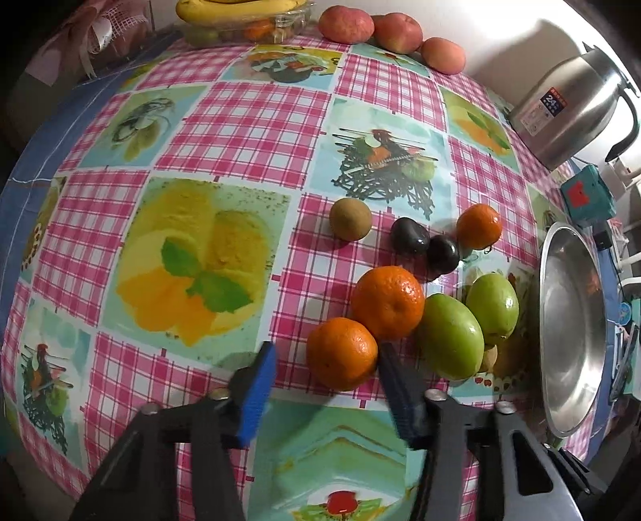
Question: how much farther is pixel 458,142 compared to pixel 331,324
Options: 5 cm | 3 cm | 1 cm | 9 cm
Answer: 9 cm

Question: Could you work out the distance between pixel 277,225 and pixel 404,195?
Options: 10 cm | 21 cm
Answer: 10 cm

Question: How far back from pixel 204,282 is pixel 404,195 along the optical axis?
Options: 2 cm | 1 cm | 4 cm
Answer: 4 cm

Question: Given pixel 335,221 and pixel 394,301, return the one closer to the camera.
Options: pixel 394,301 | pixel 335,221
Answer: pixel 394,301

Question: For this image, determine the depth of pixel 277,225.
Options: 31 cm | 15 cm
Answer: 15 cm

